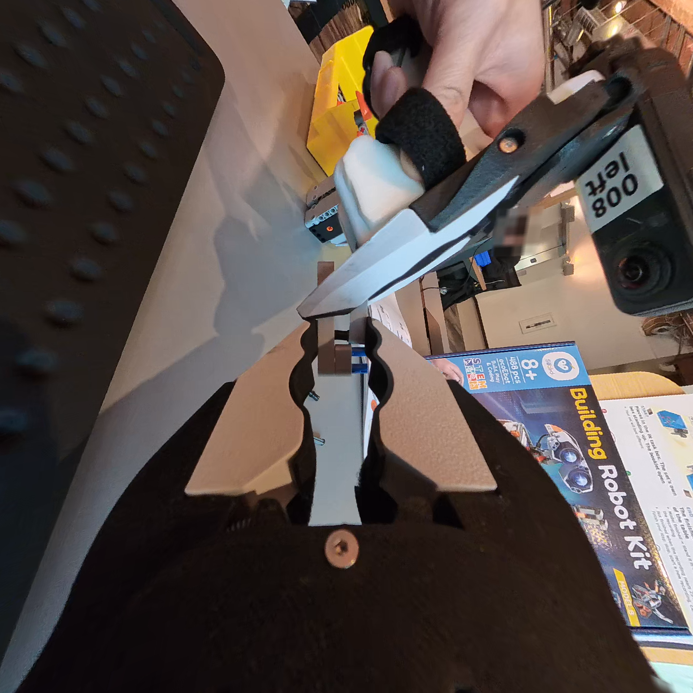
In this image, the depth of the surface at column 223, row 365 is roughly 19.0 centimeters.
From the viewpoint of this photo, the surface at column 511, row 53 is 12.2 centimeters away.
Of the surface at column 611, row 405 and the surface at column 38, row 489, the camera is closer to the surface at column 38, row 489.
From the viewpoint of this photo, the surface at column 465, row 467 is 6.7 centimeters away.
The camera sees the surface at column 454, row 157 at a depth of 11.3 centimeters.
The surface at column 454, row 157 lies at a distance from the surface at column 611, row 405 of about 51.4 centimeters.
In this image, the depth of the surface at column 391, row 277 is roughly 12.8 centimeters.
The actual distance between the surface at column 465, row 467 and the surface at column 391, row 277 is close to 8.4 centimeters.
